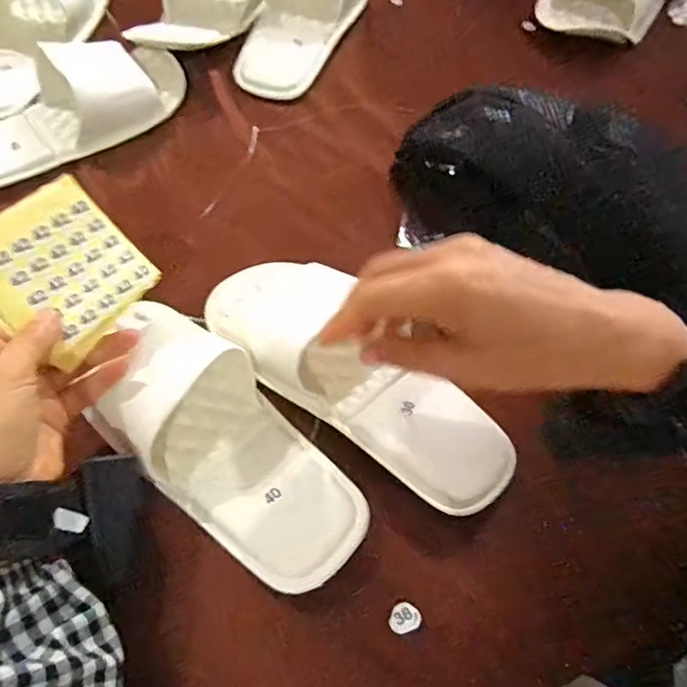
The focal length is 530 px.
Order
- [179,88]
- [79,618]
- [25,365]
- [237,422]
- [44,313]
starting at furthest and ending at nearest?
[179,88], [237,422], [44,313], [25,365], [79,618]

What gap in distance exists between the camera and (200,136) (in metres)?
0.507

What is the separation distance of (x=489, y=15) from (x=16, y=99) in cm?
50.3

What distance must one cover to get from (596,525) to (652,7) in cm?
55.0

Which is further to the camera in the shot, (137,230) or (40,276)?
(137,230)

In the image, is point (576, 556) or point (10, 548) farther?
point (576, 556)

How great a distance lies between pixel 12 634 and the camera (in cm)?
21.3

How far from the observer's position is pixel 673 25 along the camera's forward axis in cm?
57.7

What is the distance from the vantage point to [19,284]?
30.2 cm

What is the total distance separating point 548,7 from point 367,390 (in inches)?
20.07

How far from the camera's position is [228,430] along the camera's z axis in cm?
33.9

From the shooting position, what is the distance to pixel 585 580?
41.4 centimetres

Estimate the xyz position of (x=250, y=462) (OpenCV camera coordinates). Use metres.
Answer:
(-0.060, 0.077, 0.329)

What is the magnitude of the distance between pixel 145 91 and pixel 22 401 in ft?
1.133

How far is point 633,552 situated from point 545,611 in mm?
84

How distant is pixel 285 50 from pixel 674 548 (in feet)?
1.825

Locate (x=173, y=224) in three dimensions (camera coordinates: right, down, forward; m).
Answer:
(-0.145, -0.100, 0.448)

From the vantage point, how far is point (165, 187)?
0.469 m

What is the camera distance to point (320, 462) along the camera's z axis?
1.071 feet

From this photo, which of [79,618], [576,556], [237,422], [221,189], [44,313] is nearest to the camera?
[79,618]

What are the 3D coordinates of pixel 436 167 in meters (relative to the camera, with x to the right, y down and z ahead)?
(0.076, -0.144, 0.460)

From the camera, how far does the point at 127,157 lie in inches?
19.10
